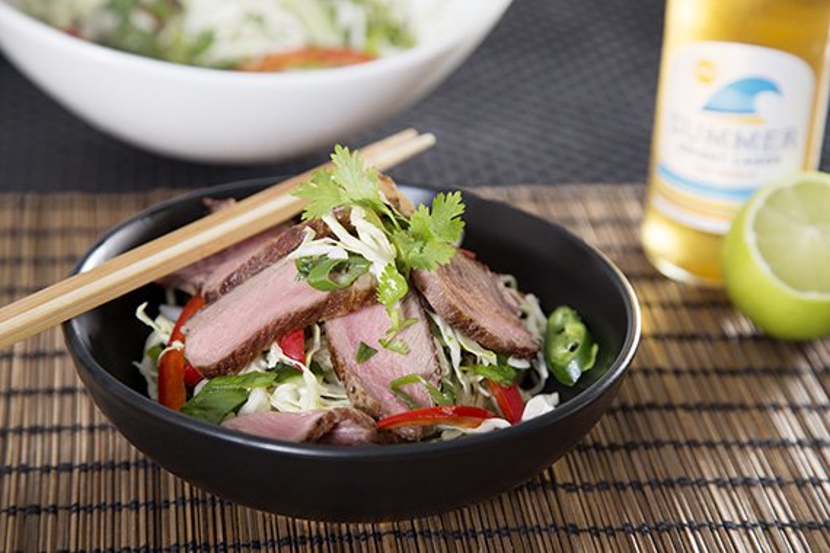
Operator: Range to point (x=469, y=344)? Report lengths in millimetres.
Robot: around 567 mm
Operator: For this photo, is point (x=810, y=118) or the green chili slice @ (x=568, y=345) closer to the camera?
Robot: the green chili slice @ (x=568, y=345)
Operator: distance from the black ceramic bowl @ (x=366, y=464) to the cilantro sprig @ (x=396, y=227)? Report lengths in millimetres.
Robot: around 96 mm
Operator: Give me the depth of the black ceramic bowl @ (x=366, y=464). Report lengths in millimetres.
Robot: around 494 mm
